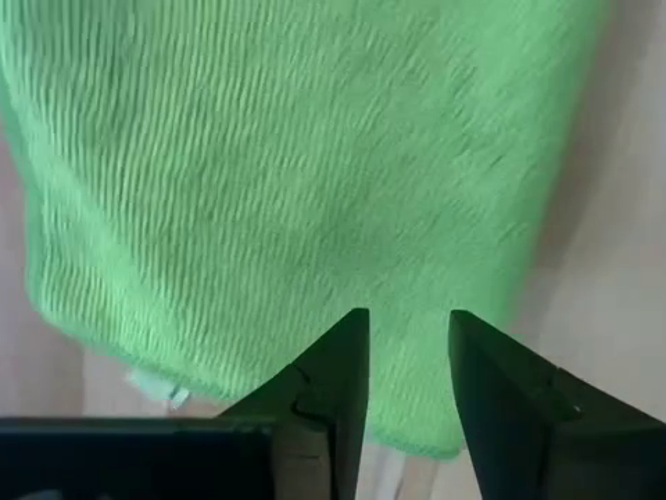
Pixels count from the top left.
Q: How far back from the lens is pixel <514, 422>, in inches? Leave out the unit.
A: 2.7
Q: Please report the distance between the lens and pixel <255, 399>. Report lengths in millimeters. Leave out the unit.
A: 65
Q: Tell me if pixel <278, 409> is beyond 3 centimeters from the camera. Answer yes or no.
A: yes
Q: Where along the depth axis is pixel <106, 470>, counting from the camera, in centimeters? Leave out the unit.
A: 3.6
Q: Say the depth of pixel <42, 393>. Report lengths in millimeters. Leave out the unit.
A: 168
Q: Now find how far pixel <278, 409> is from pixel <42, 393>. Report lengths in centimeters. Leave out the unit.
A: 14.6
